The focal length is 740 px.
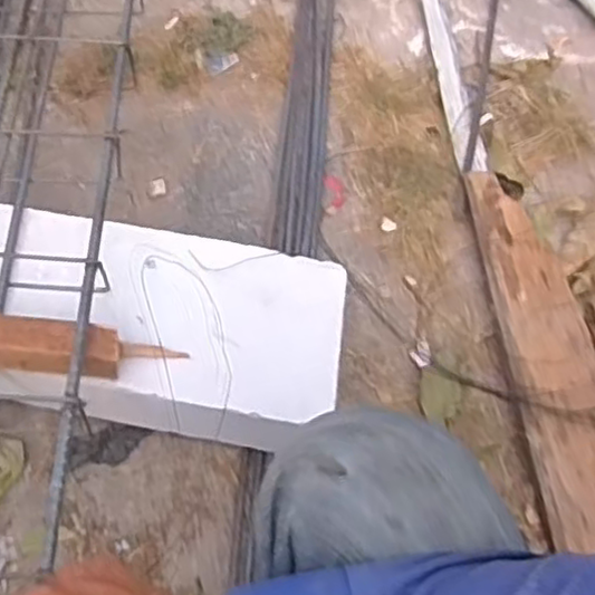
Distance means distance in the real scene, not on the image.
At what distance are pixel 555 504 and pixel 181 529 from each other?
38.1 cm

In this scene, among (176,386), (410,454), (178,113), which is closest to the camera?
(410,454)

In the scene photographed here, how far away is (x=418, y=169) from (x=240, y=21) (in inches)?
14.91

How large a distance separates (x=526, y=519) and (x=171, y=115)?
674 millimetres

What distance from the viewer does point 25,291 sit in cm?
77.7

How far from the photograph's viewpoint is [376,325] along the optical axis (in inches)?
36.83

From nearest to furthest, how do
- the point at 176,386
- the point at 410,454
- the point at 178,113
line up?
the point at 410,454 → the point at 176,386 → the point at 178,113

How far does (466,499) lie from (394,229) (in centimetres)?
61.3

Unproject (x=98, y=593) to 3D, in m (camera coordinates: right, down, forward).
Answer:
(-0.094, 0.136, 0.358)

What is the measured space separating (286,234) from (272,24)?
0.399 meters

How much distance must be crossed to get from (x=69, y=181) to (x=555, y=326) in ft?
2.099

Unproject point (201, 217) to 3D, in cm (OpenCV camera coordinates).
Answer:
(-13.0, -10.9, 99.3)

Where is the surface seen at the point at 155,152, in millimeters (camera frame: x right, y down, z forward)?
(-201, -206, 1026)

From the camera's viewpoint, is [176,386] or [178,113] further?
[178,113]

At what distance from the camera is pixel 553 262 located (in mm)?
956

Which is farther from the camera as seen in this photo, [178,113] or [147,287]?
[178,113]

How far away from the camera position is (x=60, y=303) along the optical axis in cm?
76.7

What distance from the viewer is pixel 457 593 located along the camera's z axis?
0.362m

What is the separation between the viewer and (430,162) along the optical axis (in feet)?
3.470

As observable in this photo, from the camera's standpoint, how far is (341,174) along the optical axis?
1.034 metres

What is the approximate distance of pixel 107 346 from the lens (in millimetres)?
722

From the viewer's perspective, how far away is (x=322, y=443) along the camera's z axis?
41.9cm

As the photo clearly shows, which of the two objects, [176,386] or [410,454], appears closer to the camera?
[410,454]
